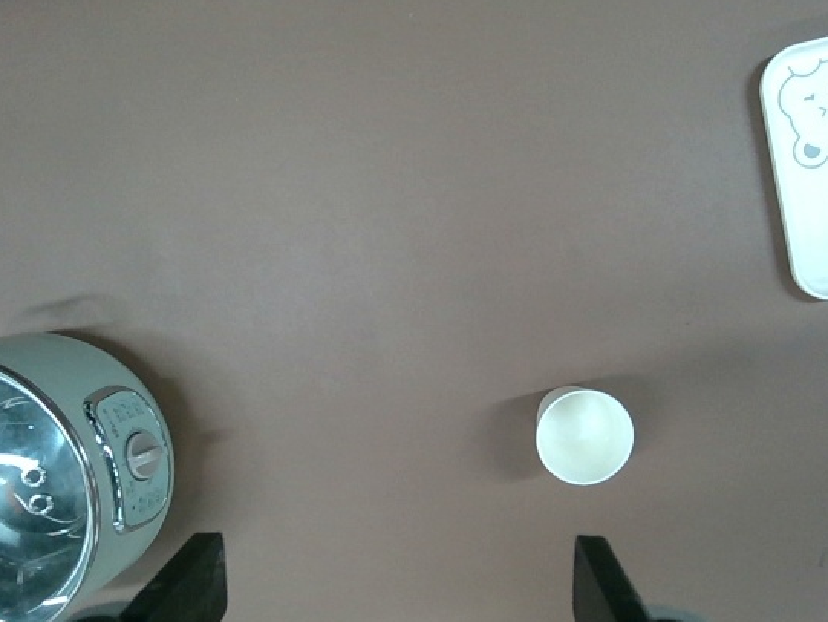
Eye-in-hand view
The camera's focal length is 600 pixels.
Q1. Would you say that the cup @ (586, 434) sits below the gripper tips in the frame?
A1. No

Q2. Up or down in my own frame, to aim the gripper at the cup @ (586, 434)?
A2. Down

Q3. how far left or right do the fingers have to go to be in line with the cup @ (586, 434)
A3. Right 137 millimeters

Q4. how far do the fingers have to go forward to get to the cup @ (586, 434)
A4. 334 millimeters

